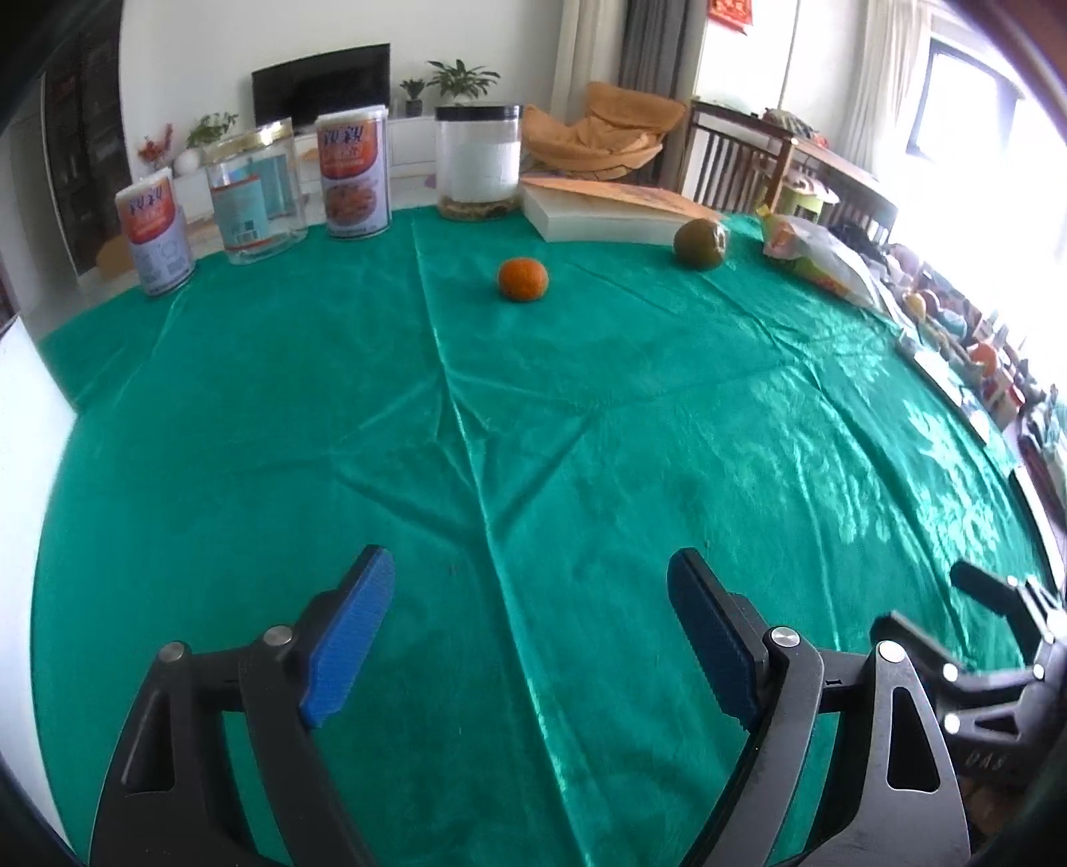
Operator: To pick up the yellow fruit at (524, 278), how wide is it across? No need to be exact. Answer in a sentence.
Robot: The estimated width of the yellow fruit at (524, 278) is 0.03m.
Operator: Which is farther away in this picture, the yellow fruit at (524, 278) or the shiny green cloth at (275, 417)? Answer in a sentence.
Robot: Of the yellow fruit at (524, 278) and the shiny green cloth at (275, 417), the camera is farther from the yellow fruit.
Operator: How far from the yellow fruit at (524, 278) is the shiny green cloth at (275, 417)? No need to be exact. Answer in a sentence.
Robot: The shiny green cloth at (275, 417) and the yellow fruit at (524, 278) sit about 0.17m from each other.
